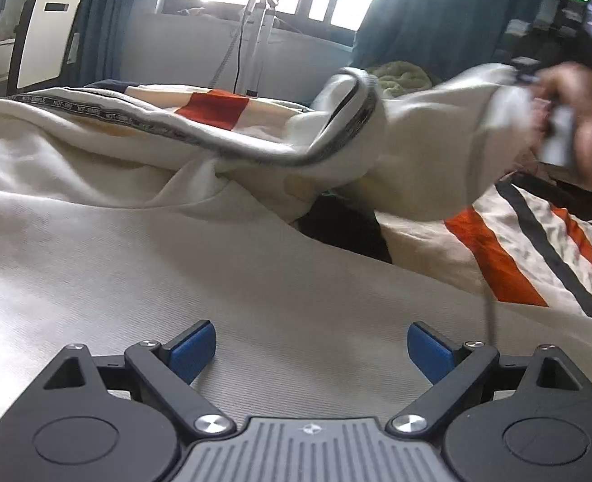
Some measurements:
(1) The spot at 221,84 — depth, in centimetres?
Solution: 158.6 cm
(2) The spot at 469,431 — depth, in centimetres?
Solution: 5.2 cm
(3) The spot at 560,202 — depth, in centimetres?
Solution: 112.8 cm
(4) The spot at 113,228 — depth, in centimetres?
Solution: 21.4 cm
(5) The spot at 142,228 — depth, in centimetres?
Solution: 22.3 cm
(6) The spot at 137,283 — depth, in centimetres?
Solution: 18.9 cm
